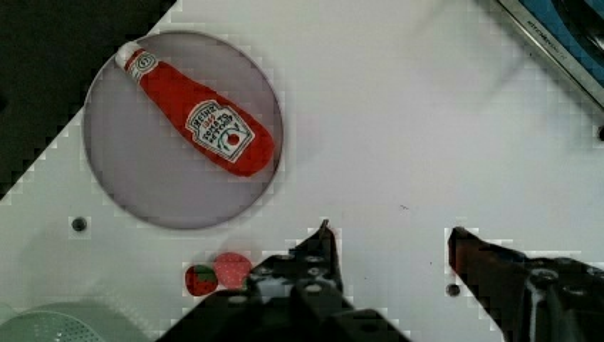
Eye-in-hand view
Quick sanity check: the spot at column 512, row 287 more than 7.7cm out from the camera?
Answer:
yep
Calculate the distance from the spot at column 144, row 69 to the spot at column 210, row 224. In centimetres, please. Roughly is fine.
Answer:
My estimate is 20cm.
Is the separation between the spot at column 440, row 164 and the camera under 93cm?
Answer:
yep
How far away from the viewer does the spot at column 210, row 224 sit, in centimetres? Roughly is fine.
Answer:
The camera is 56cm from the spot at column 210, row 224.
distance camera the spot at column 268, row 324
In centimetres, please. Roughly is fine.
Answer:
10cm from the camera.
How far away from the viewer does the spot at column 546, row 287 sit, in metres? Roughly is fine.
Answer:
I'd say 0.12m.
